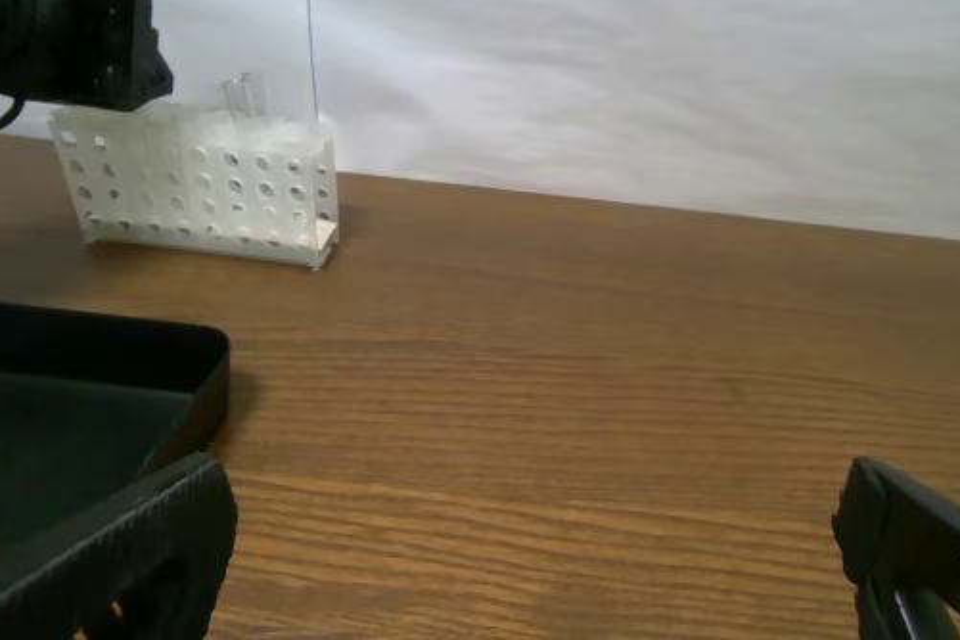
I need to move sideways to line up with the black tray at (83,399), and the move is 24.4 cm left.
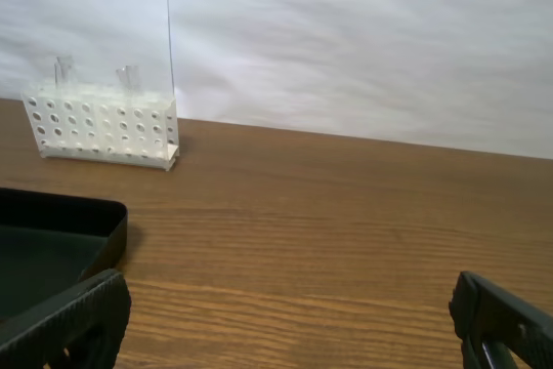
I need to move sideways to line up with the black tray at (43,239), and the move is 25.0 cm left.
